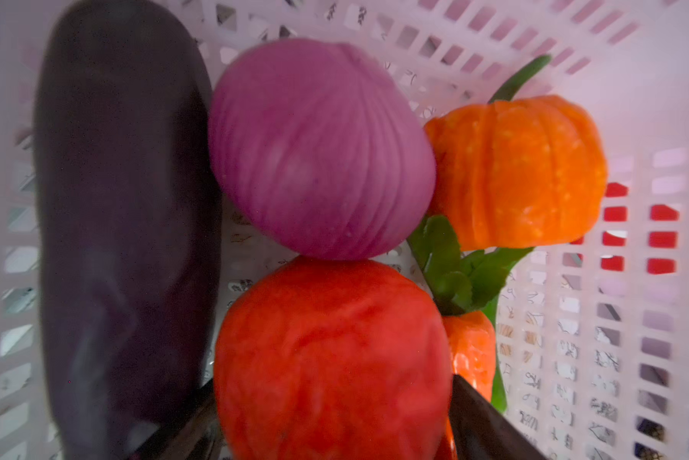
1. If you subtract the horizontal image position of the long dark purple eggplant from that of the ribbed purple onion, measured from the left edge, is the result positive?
yes
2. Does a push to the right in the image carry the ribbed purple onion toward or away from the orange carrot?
toward
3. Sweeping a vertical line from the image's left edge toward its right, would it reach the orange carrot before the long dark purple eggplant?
no
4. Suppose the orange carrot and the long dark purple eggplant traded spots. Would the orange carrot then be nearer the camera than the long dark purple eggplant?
yes
